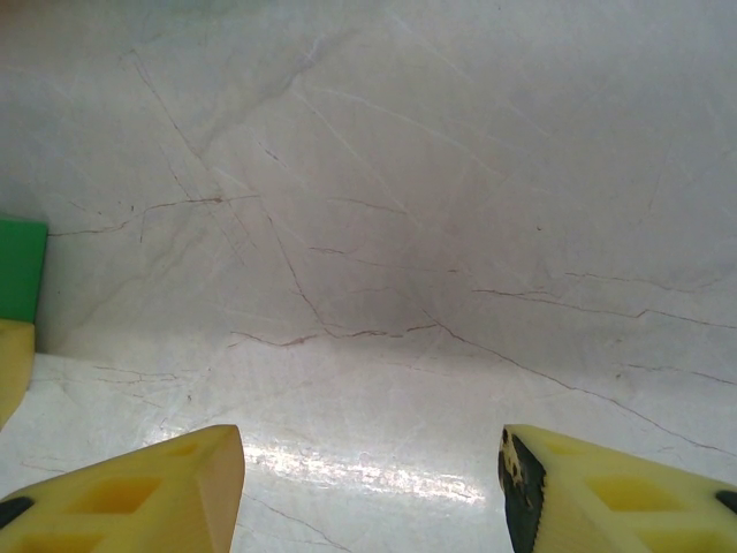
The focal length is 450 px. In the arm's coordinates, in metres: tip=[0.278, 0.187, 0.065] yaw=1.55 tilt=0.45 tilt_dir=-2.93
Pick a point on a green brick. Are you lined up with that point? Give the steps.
Green brick: at (21, 236)
Going straight down, the gripper lands at: (388, 382)
Offset right in the picture ≈ -0.123 m
Offset up in the picture ≈ 0.050 m
Picture right, in the arm's axes = (cos(yaw), sin(yaw)) = (cos(1.55), sin(1.55)) = (0.021, 1.000)
Picture up, in the arm's axes = (-sin(yaw), cos(yaw)) = (-1.000, 0.021)
Move = offset right × picture right + offset up × picture up = -0.123 × (0.021, 1.000) + 0.050 × (-1.000, 0.021) = (-0.053, -0.122) m
Goal = tip + move = (0.278, 0.187) + (-0.053, -0.122) = (0.225, 0.065) m
Distance to move = √((-0.053)² + (-0.122)²) = 0.133 m
Lined up (within 0.02 m)? 0.133 ≥ 0.02, so no
